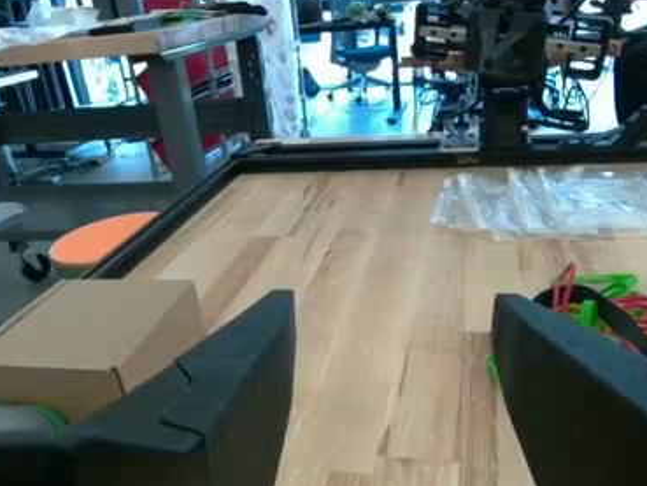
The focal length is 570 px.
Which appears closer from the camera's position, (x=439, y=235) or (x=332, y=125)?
(x=439, y=235)

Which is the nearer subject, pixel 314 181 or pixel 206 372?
pixel 206 372

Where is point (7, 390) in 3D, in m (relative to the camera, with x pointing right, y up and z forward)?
(-0.187, -0.087, 0.346)

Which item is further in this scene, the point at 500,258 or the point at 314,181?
the point at 314,181

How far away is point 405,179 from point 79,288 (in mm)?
420

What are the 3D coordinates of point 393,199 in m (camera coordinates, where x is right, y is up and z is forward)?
(0.082, 0.051, 0.656)

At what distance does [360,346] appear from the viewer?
0.40 metres

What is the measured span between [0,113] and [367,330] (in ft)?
8.53

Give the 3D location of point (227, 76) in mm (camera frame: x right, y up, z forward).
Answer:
(-386, 671, 2283)

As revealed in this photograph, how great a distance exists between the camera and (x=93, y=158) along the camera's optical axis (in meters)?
3.36

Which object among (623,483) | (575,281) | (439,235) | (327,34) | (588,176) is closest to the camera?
(623,483)

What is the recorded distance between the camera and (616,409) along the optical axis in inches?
2.60

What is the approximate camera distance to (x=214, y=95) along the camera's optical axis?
2329mm

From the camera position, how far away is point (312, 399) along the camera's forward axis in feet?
1.18

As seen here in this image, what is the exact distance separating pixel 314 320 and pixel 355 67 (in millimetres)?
3845

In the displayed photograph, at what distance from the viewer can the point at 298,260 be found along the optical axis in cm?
53.7

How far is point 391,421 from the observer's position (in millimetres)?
331

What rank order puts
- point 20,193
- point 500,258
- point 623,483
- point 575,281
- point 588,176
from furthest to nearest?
point 20,193 > point 588,176 > point 500,258 > point 575,281 > point 623,483

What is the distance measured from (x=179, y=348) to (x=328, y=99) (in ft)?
12.93

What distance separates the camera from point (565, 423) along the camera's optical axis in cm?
7.8

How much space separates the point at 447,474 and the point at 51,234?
2.29 meters

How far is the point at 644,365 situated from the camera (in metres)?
0.07

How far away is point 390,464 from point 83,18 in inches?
63.99
